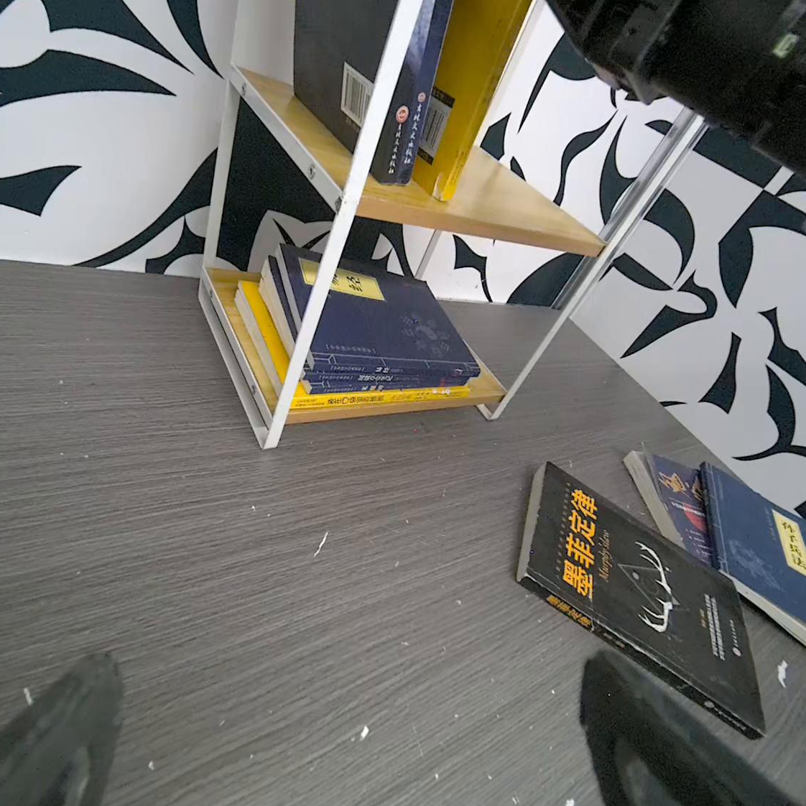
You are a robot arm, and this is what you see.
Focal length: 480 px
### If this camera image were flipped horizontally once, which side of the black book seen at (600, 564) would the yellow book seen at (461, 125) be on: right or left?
right

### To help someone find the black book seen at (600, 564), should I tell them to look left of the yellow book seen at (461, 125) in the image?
no

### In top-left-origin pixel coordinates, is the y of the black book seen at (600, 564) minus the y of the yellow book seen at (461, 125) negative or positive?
positive

